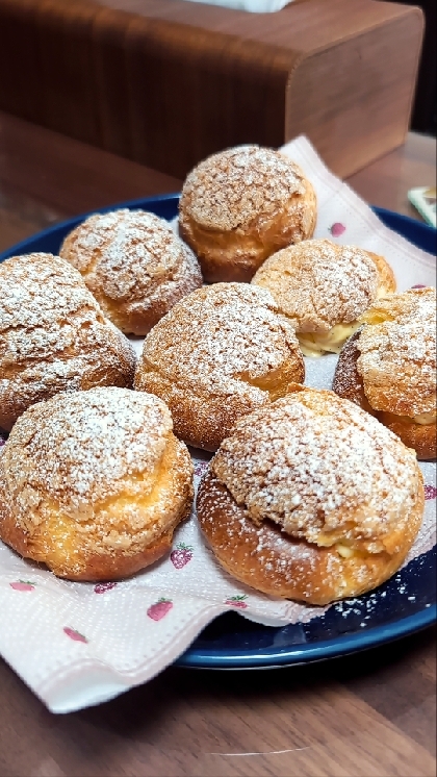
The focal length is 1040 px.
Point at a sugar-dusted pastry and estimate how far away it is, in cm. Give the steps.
Position in the image: (311, 499)
Edge pixels: (197, 501), (423, 499)
Size in the image = sqrt((423 - 197)^2 + (501 - 499)^2) = 226 px
Actual size ≈ 7.8 cm
Depth = focal length * actual size / size in the image = 1040 * 7.8 / 226 = 35.9 cm
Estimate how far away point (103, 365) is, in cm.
42.7
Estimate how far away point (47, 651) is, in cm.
32.6
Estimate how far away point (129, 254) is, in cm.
47.6
